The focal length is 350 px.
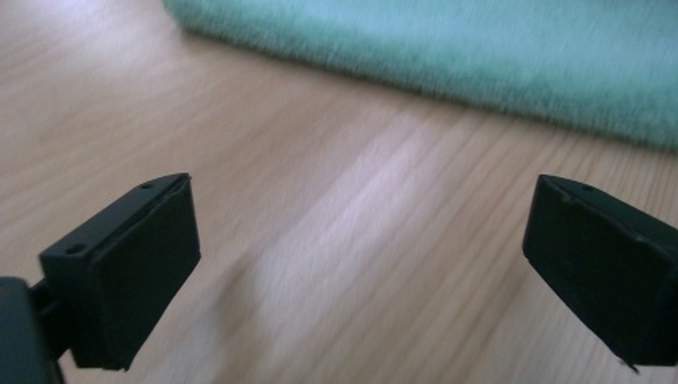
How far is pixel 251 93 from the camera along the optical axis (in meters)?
0.16

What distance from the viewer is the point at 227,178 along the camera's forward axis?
0.14m

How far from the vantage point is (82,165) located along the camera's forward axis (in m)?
0.14

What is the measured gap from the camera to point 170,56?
16.8cm

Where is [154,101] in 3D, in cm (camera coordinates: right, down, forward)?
(-8.3, -4.1, 15.5)

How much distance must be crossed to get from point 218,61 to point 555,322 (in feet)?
0.58

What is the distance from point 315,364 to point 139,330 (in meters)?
0.06

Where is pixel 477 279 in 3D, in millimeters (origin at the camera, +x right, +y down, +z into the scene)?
(49, 31, 122)

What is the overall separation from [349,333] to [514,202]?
0.08 m

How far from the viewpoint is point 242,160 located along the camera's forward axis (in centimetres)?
14.1

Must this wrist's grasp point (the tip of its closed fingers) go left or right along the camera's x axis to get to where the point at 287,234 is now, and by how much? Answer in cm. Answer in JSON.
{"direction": "left", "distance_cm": 2.9}

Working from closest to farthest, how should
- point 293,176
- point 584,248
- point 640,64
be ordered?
point 584,248, point 293,176, point 640,64

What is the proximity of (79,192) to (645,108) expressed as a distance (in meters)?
0.24

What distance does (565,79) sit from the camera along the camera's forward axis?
0.15 meters

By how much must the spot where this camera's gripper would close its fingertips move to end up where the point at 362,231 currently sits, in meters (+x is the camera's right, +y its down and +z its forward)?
(-0.001, 0.012, 0.017)

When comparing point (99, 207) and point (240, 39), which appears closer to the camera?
point (99, 207)

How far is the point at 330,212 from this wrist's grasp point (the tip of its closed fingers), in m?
0.03

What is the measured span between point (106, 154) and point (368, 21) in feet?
0.43

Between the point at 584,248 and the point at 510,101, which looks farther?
the point at 510,101

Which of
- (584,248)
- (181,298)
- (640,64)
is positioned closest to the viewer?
(584,248)

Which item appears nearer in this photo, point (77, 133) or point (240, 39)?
point (77, 133)

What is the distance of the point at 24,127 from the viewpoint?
146 mm

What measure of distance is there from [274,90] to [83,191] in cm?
8.7

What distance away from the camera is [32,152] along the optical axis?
0.14 m

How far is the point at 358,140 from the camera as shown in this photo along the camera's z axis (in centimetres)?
14.8

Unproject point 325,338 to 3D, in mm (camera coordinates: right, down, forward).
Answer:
(-4, 47, 111)

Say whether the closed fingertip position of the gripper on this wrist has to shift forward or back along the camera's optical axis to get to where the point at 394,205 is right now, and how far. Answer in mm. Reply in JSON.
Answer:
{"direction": "forward", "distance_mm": 23}
